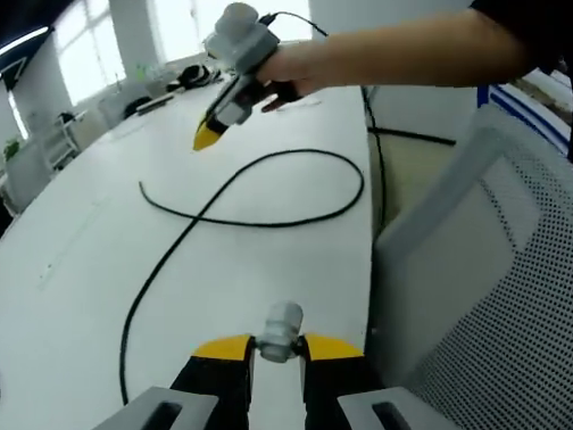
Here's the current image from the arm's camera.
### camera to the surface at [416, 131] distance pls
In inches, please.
77.4 in

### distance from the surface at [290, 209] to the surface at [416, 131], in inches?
85.6 in

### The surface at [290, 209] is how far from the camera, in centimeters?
37.0 cm

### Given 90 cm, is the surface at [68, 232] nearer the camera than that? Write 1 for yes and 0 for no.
1

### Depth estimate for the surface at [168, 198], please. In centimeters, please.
42.4 cm

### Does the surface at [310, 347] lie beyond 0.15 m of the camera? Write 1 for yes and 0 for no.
0

